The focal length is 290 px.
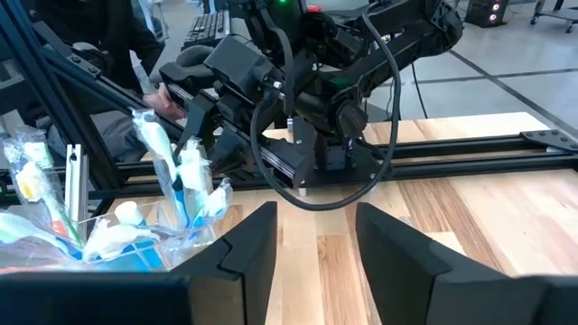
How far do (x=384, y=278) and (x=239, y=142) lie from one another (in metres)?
0.210

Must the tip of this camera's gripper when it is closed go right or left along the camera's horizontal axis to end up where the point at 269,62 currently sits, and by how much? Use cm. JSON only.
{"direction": "left", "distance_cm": 2.6}

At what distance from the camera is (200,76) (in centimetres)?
30.0

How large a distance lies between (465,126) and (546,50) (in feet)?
12.081

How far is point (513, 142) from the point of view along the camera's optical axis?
481mm

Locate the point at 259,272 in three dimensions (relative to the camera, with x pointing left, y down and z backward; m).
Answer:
(0.007, 0.027, -0.074)

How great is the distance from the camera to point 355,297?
316mm

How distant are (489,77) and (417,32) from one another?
9.789 feet

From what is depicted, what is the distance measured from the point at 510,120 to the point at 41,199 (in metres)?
0.718

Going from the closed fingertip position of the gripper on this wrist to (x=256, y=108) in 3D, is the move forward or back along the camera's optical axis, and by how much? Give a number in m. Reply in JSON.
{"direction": "forward", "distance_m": 0.153}

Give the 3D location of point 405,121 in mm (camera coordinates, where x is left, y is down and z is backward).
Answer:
(-236, -86, -593)

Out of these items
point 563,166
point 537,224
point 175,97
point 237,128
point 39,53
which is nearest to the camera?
point 237,128

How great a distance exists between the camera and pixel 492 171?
1.479ft

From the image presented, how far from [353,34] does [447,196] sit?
0.864ft

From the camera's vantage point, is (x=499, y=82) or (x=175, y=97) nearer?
(x=175, y=97)

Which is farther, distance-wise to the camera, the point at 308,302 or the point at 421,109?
the point at 421,109

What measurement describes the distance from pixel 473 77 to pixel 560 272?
305.1 centimetres

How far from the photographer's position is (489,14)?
387.8 cm

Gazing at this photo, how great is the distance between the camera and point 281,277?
342 mm

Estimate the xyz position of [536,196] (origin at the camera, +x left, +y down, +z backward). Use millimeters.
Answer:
(-347, 46, -407)

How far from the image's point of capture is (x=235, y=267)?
6.0 cm

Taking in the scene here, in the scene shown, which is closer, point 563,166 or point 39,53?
point 39,53

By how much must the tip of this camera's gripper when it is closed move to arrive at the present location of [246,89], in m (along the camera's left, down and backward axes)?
(0.046, -0.080, -0.133)

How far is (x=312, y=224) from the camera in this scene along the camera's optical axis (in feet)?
1.323

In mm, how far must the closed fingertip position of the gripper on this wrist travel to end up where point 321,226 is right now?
299

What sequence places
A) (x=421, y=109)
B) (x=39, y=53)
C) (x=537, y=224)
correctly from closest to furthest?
1. (x=39, y=53)
2. (x=537, y=224)
3. (x=421, y=109)
